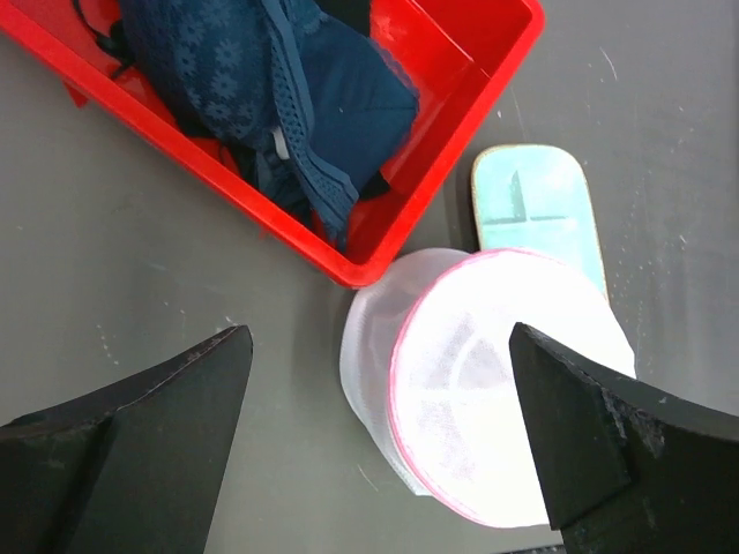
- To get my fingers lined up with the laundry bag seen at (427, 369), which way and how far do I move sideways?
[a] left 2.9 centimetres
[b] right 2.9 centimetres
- b
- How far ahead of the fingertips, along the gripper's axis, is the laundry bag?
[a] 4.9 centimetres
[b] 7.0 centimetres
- a
